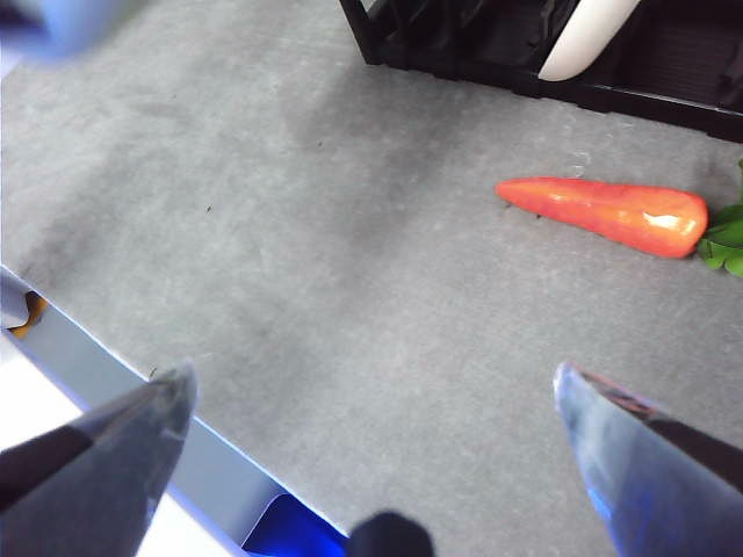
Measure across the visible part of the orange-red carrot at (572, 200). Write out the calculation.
Physical size ≈ 13.7 cm
Edge pixels: (498, 183), (703, 231)
Size in the image = √((703 - 498)² + (231 - 183)²) = 211 px
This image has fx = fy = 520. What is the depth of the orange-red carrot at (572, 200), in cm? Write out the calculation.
Distance from the camera = focal length × physical size / size in the image = 520 × 13.7 / 211 = 33.8 cm
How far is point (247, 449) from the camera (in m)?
0.38
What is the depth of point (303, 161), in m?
0.48
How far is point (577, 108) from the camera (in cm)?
41.4
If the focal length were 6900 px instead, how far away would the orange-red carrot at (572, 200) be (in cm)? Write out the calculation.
Distance from the camera = focal length × physical size / size in the image = 6900 × 13.7 / 211 = 448.0 cm
